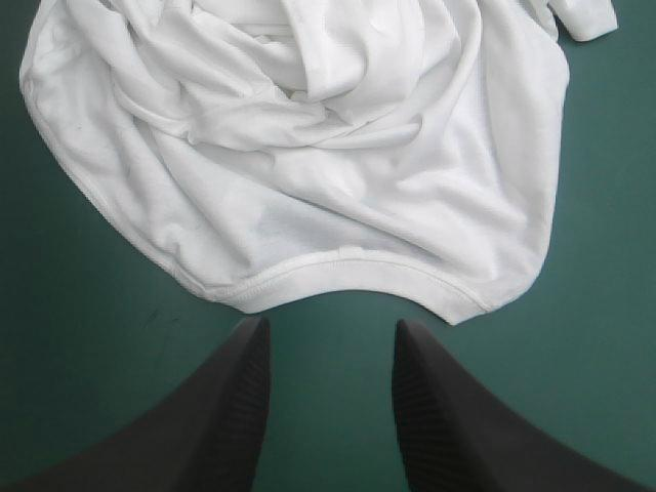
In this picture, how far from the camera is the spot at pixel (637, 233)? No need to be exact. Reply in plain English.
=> About 0.36 m from the camera.
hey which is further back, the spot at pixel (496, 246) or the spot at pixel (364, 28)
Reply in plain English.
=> The spot at pixel (496, 246) is further away.
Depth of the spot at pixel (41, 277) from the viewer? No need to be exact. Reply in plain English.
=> 0.30 m.
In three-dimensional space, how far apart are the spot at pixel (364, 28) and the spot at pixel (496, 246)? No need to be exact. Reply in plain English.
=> That's roughly 0.17 m.
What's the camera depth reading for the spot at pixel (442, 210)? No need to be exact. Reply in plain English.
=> Depth: 0.34 m.
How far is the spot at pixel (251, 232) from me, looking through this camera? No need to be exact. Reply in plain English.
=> The spot at pixel (251, 232) sits about 0.32 m away.
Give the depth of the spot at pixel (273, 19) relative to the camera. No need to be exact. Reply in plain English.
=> The camera is 0.31 m from the spot at pixel (273, 19).
